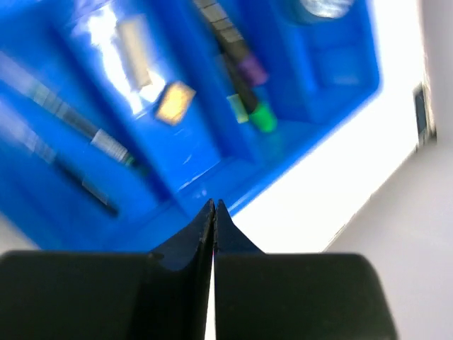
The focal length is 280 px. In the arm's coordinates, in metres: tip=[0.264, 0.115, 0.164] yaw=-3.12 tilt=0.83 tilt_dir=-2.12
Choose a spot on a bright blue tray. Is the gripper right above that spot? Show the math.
Bright blue tray: at (321, 65)
Going straight down, the gripper lands at: (144, 163)
Error right in the image ≈ 0.228 m
Error up in the image ≈ 0.109 m
Image right, in the arm's axes = (cos(yaw), sin(yaw)) = (cos(-3.12), sin(-3.12)) = (-1.000, -0.022)
Image up, in the arm's axes = (-sin(yaw), cos(yaw)) = (0.022, -1.000)
Move = error right × image right + error up × image up = 0.228 × (-1.000, -0.022) + 0.109 × (0.022, -1.000) = (-0.226, -0.114) m
Goal = tip + move = (0.264, 0.115) + (-0.226, -0.114) = (0.038, 0.001) m
Length of the move = √((-0.226)² + (-0.114)²) = 0.253 m
Lined up (within 0.02 m)? 0.253 ≥ 0.02, so no
